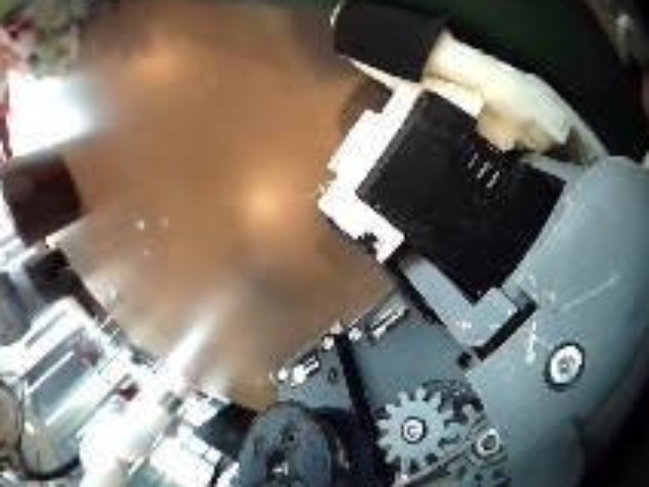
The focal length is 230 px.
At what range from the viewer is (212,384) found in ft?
1.125

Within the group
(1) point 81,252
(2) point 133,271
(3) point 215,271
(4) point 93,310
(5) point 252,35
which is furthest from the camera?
(4) point 93,310

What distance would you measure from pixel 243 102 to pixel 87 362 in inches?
206.40

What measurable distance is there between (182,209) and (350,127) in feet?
0.389

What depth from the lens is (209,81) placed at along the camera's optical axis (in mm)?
82

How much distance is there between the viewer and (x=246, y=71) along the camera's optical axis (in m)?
0.079

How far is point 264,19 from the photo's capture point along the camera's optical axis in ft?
0.211

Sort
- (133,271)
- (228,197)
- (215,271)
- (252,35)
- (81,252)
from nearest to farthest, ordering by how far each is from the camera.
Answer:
1. (252,35)
2. (228,197)
3. (215,271)
4. (133,271)
5. (81,252)

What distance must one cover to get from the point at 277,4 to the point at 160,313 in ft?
1.078

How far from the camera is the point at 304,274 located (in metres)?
0.136

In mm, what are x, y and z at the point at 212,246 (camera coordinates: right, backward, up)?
(-74, -144, -4)

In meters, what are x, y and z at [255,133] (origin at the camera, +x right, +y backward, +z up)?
(-0.030, -0.095, 0.050)

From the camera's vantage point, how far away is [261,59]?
7.5 centimetres

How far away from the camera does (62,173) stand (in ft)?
0.483

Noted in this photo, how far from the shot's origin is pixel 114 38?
0.221ft

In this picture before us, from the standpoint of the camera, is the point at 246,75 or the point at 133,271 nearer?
the point at 246,75

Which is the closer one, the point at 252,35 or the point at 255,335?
the point at 252,35

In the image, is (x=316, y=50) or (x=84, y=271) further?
(x=84, y=271)

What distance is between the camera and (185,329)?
242mm

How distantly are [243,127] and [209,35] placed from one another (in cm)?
4.9

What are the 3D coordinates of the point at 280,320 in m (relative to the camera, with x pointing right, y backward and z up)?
(-0.031, -0.169, -0.057)

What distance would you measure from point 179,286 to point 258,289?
0.096 meters

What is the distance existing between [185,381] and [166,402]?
6.6 cm
